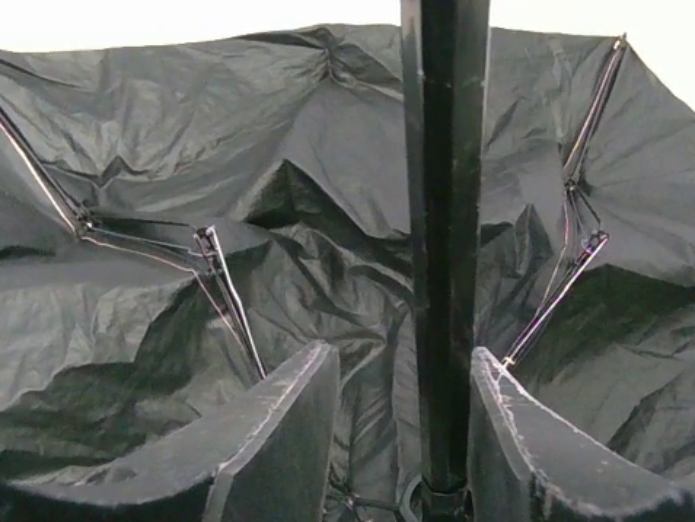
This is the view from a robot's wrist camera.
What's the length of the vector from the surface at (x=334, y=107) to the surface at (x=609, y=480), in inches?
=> They're about 15.5 in apart.
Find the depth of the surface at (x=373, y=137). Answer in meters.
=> Close to 0.420 m.
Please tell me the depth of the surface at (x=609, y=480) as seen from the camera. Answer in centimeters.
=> Roughly 6.8 cm from the viewpoint.
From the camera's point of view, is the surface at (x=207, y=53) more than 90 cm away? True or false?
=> False
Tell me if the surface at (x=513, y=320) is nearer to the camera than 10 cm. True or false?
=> False
